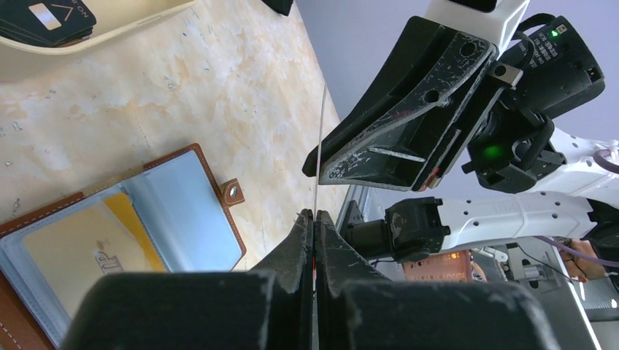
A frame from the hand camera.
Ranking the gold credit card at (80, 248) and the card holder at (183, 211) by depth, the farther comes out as the card holder.
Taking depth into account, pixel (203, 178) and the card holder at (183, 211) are 35 mm apart.
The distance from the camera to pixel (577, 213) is 415 mm.
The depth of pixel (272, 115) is 401 mm.
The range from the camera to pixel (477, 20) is 184 mm.
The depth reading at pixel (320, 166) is 172 mm.
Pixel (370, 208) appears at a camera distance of 718 mm.
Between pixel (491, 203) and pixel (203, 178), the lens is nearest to pixel (203, 178).
